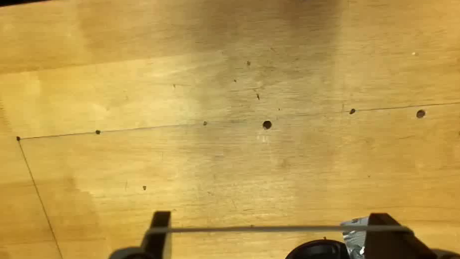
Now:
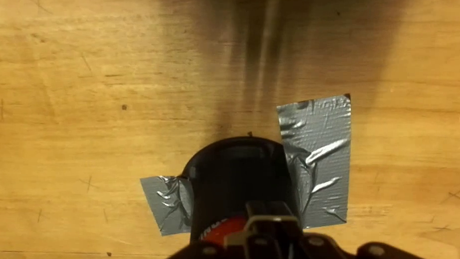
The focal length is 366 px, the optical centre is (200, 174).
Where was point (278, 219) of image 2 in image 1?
on the gripper
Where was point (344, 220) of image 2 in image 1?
out of view
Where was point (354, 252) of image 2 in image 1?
out of view
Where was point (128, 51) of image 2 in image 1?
[258, 197]
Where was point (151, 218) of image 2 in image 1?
out of view
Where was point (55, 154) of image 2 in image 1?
[206, 254]
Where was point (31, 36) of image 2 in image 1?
[207, 193]
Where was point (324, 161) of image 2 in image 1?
hidden
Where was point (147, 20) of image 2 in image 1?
[269, 183]
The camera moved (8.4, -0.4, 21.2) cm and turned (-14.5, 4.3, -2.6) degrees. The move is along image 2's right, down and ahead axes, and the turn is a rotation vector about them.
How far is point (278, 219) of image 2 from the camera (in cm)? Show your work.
Match in image 1: it moves with the camera, so can't triangulate
Depth by eye: about 14.6 cm
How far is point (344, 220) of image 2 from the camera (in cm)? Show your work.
Match in image 1: out of view, so can't triangulate
Depth by eye: about 31.9 cm
